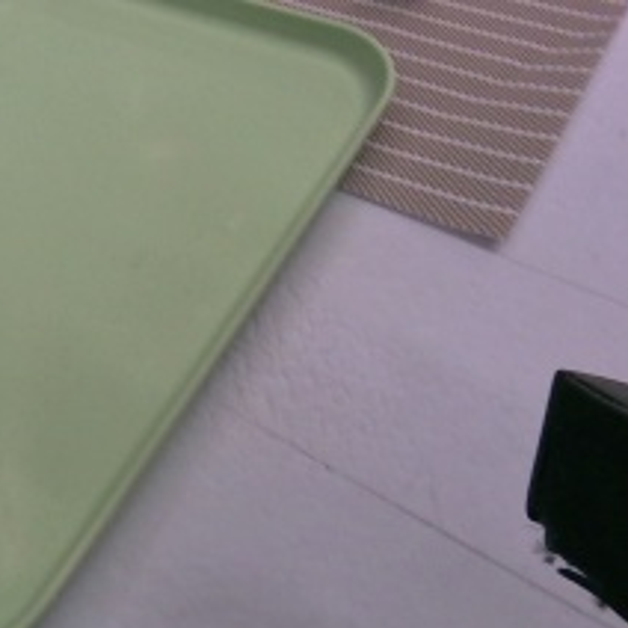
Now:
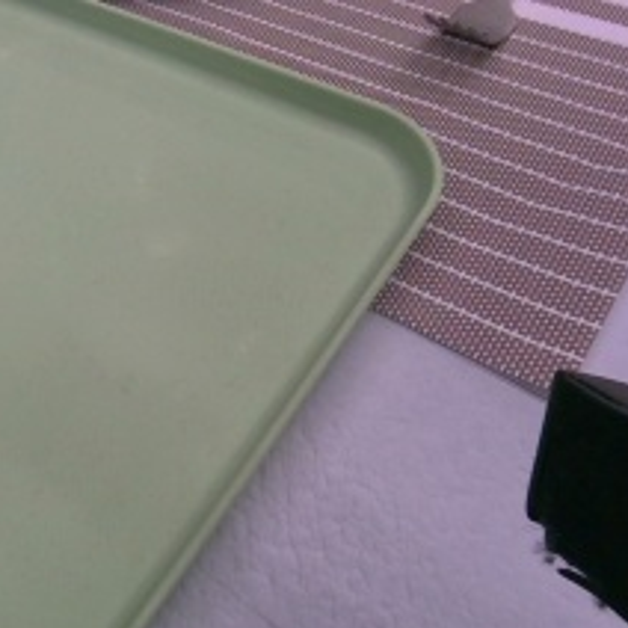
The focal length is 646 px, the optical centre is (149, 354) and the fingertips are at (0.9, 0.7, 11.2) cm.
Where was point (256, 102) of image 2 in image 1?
[232, 32]
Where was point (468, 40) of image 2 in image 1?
out of view
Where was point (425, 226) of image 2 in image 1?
[380, 122]
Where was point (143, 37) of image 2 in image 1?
out of view
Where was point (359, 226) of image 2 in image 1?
[325, 125]
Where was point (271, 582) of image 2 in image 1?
[268, 403]
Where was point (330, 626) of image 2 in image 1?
[320, 431]
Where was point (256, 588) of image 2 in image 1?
[256, 408]
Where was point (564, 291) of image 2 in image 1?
[500, 163]
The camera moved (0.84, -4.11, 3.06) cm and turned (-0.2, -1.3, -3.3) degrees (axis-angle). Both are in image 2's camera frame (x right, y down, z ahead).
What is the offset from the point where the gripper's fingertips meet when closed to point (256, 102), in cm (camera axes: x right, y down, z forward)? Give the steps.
Same point in image 1: (232, 32)
Lens distortion: small
Corrected for the turn = (232, 32) rotated by (0.2, 1.3, 3.3) degrees = (266, 34)
Shift in y = 34 - 102 = -68 px
Pixels from centre = 34 - 354 = -320 px
Depth = (focal length · move down - pixels from centre · move ahead) / shift = (646 · (-4.11) - (-320) · 3.06) / (-68) = (-2655.06 - (-979.2)) / (-68) = -1675.86 / (-68) = 24.6 cm
Right of the camera = (x - centre x) · depth / focal length = (256 - 149) · 24.6 / 646 = 4.1 cm
Down from the camera = (y - centre y) · depth / focal length = (102 - 354) · 24.6 / 646 = -9.6 cm
Offset = (right, down, depth) - fingertips = (4.1, -9.6, 24.6) - (0.9, 0.7, 11.2) = (3.2, -10.3, 13.4) cm
Between the fingers? no
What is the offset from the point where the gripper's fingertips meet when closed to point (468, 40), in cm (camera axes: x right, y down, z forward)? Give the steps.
Same point in image 1: out of view, so can't triangulate
Depth ≈ 24.7 cm
Right of the camera ≈ 12.3 cm
Down from the camera ≈ -12.2 cm
Offset = (right, down, depth) - fingertips = (12.3, -12.2, 24.7) - (0.9, 0.7, 11.2) = (11.4, -12.9, 13.5) cm
Between the fingers? no
